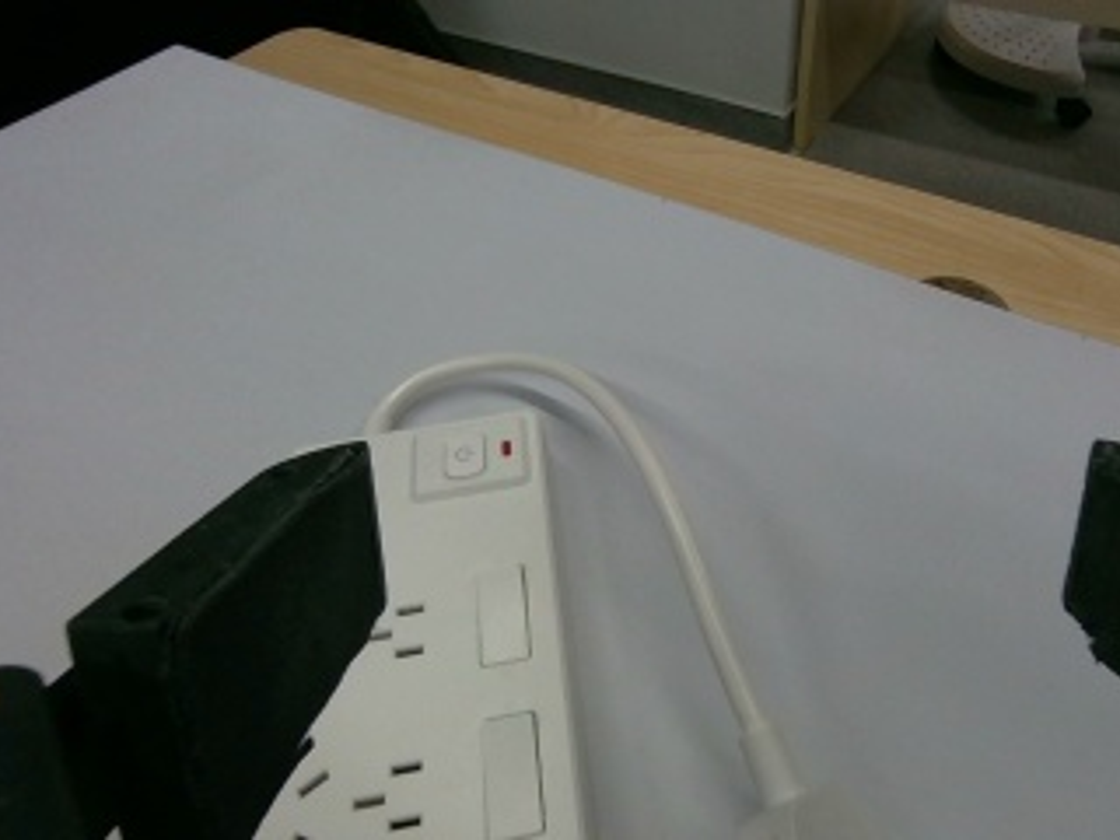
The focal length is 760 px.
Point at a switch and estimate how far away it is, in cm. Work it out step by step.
Pixel: (502, 586)
Edge pixels: (500, 572), (506, 663)
Size in pixels = sqrt((506 - 500)^2 + (663 - 572)^2) = 91 px
Physical size: about 2.6 cm
Depth = focal length * physical size / size in pixels = 760 * 2.6 / 91 = 21.7 cm
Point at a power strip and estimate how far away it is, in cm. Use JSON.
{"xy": [442, 754], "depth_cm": 19.1}
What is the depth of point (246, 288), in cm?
35.7
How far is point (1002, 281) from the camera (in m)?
0.363
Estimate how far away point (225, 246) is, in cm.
38.0
